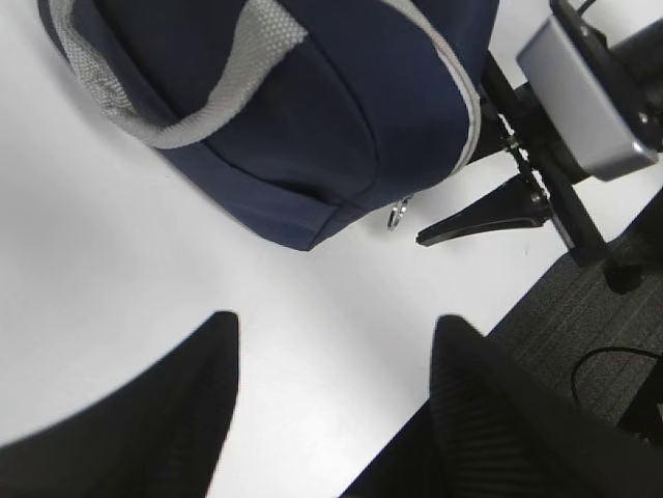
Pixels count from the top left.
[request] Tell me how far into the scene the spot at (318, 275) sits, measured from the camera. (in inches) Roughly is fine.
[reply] Looks like 12in.
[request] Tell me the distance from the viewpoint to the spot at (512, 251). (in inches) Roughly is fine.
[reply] Approximately 13in.
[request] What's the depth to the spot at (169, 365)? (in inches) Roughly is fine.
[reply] I'd estimate 3in.
